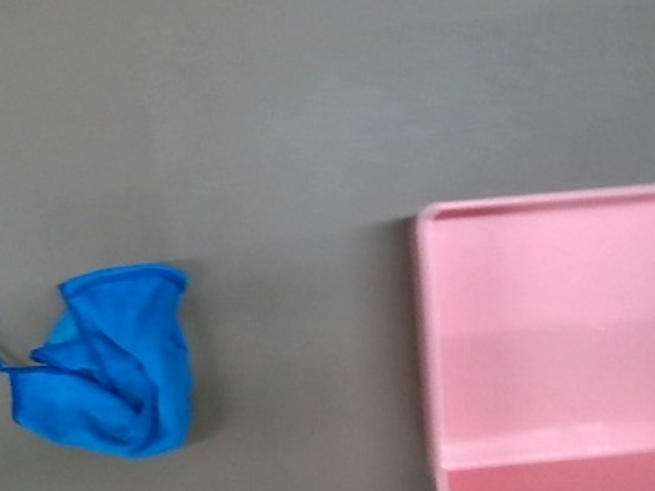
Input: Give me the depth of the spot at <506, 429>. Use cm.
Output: 60.1 centimeters.
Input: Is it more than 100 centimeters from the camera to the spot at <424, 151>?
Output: No.
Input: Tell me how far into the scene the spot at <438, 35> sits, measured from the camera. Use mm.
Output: 580 millimeters.
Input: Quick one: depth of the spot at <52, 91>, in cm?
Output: 57.3 centimeters.
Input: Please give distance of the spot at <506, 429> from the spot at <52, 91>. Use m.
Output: 0.468 meters.
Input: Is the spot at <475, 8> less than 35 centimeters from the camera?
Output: No.
